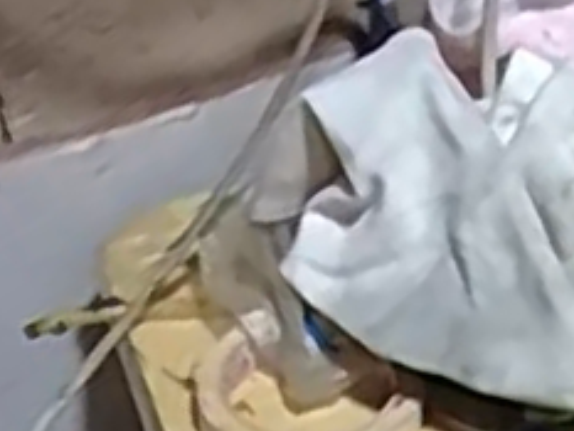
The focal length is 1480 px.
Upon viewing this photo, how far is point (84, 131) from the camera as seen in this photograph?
78.8cm

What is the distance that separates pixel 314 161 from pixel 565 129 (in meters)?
0.12

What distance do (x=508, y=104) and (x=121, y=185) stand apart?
258 millimetres

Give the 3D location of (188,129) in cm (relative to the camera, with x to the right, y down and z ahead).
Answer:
(-5.3, -4.7, 79.7)

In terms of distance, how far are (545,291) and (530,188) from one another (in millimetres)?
44

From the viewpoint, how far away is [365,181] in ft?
2.08

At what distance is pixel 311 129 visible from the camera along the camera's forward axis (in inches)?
26.10

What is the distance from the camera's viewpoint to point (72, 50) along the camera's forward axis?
0.77 meters

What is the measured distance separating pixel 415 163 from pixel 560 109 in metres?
0.07

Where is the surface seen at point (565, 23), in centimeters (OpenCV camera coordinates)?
(12.8, -8.8, 67.4)

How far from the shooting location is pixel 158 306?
72.7cm

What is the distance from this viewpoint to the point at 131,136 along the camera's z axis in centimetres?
78.9

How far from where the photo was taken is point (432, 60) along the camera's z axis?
2.097 feet

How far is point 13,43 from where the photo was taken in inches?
29.45

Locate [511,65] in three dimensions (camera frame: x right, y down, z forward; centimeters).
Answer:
(9.8, -6.6, 64.4)

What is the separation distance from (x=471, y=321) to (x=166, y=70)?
0.825 ft

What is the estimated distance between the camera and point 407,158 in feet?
2.09

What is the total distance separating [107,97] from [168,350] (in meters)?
0.15
